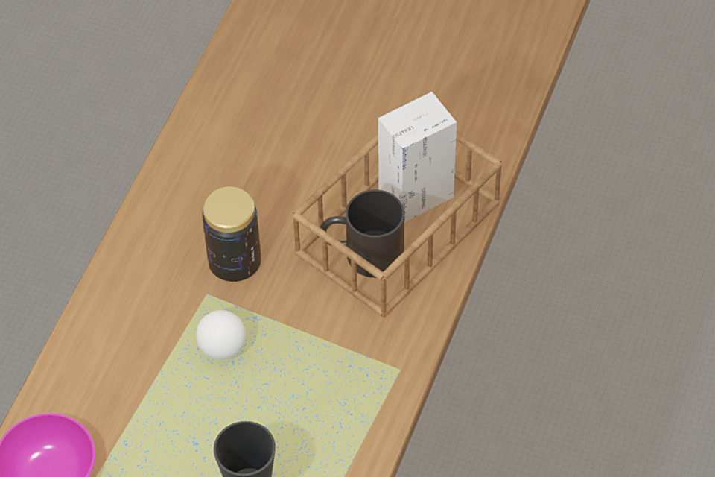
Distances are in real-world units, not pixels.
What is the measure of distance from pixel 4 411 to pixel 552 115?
121.1 centimetres

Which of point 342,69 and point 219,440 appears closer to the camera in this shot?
point 219,440

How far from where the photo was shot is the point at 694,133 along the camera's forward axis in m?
3.959

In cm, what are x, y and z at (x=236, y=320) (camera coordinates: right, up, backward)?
(-16.1, -10.9, -270.3)

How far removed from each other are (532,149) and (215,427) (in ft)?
4.710

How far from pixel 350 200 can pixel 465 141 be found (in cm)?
18.8

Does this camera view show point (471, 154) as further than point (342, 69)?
No

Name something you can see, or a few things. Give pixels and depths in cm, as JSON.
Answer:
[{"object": "jar", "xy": [232, 234], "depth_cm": 271.2}, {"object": "box", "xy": [418, 154], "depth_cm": 274.9}]

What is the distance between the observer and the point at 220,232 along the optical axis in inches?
106.79

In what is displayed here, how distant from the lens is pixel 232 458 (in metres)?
2.605

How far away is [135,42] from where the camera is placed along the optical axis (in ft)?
13.486

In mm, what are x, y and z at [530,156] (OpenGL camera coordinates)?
(336, 160, -3933)

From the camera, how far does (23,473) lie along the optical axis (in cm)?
263.5

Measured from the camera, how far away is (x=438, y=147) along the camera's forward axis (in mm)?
2765

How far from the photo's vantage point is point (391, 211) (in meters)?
2.798

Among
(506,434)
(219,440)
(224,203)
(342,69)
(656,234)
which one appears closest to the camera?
(219,440)

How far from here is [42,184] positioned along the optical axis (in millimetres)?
3909

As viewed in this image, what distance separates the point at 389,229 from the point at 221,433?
17.29 inches
